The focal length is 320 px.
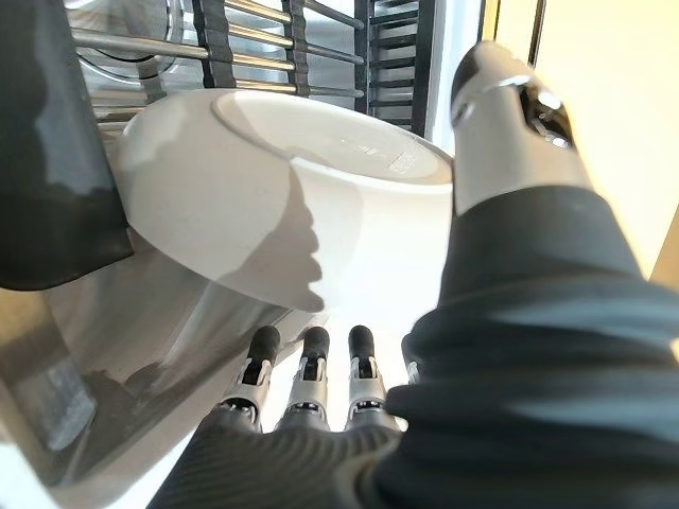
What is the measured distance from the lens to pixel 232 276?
89 mm

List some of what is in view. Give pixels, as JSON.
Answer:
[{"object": "plate", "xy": [288, 213]}]

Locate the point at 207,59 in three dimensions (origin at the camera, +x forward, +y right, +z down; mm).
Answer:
(193, -73, -117)

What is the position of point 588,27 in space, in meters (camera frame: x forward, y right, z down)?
(0.330, 0.261, -0.235)

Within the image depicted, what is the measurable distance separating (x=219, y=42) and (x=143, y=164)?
5.56 inches

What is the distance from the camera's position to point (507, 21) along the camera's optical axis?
358 millimetres

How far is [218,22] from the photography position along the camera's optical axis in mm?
193

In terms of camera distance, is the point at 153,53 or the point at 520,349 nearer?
the point at 520,349

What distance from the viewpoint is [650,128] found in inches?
13.22

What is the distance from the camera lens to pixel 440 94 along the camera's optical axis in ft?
1.15

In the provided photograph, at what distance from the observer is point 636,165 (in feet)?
1.16

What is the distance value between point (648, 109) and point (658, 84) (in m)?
0.02

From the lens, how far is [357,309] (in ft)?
0.31

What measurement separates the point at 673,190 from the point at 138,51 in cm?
49.5

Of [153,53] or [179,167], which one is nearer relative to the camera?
[179,167]

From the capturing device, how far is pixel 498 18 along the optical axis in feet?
1.17

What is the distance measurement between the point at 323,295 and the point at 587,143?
421 mm

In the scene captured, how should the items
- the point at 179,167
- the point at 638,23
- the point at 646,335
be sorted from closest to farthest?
the point at 646,335
the point at 179,167
the point at 638,23
